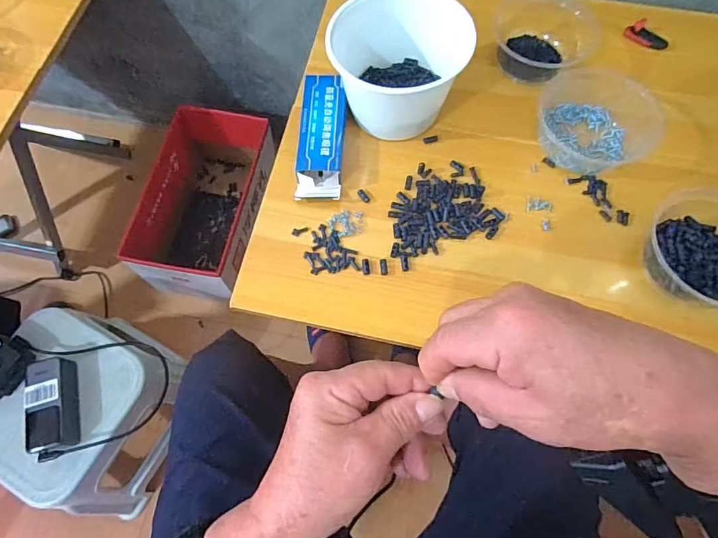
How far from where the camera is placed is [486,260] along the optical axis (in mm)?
535

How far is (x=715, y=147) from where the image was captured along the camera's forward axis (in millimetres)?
584

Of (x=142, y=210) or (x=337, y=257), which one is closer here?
(x=337, y=257)

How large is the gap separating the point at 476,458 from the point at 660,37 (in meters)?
0.623

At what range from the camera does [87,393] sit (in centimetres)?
70.3

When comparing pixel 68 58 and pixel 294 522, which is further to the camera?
pixel 68 58

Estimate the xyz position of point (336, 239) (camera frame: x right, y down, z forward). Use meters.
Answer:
(-0.028, -0.036, 0.540)

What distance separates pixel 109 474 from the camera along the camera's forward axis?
0.875 metres

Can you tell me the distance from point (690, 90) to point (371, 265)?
0.502m

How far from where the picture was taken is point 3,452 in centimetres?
67.1

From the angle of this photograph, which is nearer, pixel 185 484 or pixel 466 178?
pixel 185 484

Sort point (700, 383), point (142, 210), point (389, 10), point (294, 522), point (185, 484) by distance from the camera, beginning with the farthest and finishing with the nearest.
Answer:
1. point (142, 210)
2. point (389, 10)
3. point (185, 484)
4. point (294, 522)
5. point (700, 383)

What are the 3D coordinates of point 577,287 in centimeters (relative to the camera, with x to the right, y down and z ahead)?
(24.8, 2.0, 52.8)

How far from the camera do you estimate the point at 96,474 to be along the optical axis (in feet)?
2.262

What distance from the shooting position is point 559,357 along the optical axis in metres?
0.201

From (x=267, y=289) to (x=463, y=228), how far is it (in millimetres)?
242

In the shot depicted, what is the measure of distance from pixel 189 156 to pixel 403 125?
0.651 meters

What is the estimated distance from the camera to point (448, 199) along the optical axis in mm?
554

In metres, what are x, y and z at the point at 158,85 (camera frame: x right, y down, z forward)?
(-0.504, -0.461, 1.079)

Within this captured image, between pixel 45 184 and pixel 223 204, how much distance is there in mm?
553

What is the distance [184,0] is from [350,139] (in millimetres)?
536

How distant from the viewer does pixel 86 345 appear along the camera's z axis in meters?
0.722

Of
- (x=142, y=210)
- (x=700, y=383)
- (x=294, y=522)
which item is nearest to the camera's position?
(x=700, y=383)
